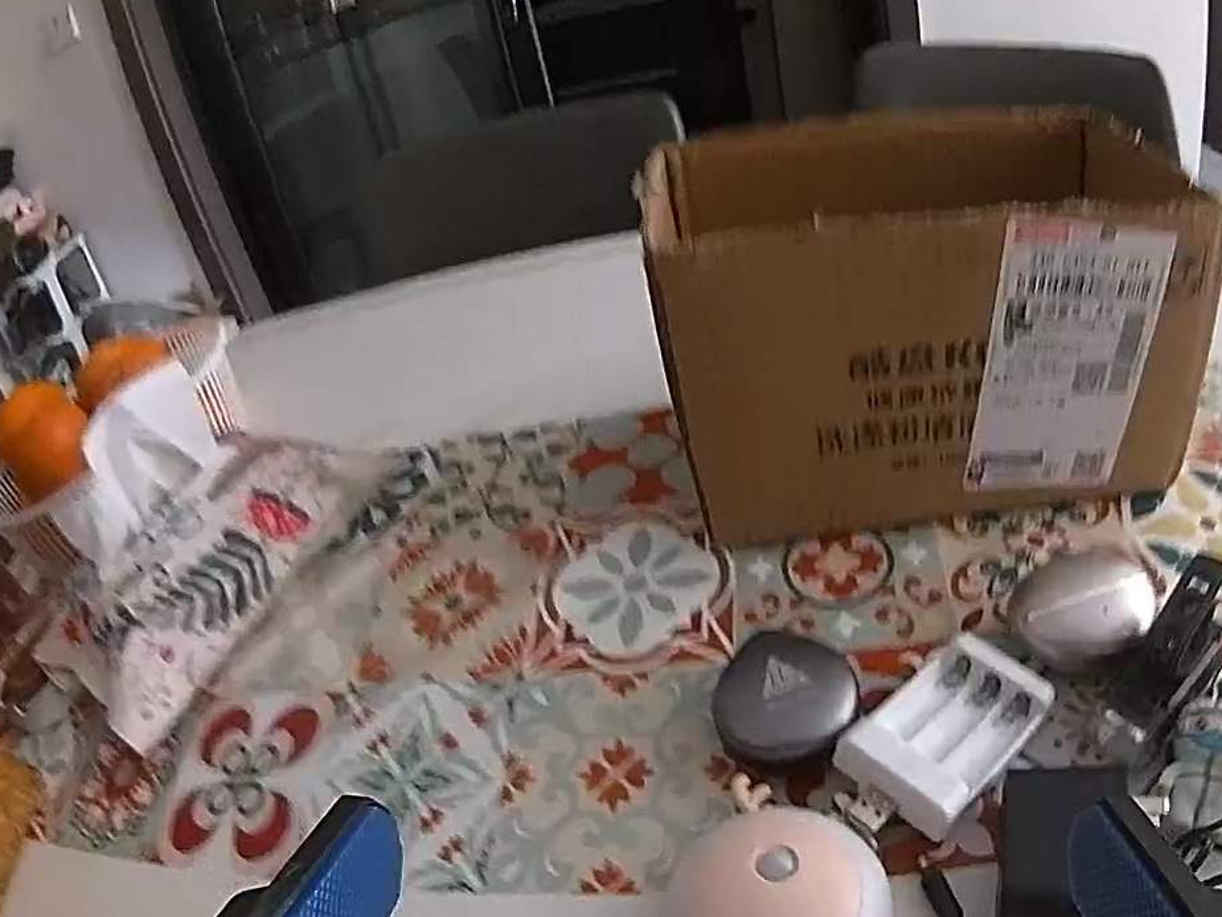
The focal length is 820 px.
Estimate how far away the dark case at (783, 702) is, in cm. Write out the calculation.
True size ≈ 5.4 cm
Endpoints: (752, 767), (815, 640)
Size in the image = √((815 - 752)² + (767 - 640)²) = 142 px
Distance from the camera = focal length · true size / size in the image = 820 · 5.4 / 142 = 31.2 cm
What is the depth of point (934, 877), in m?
0.252
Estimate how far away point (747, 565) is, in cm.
37.5
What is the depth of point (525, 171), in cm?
71.3
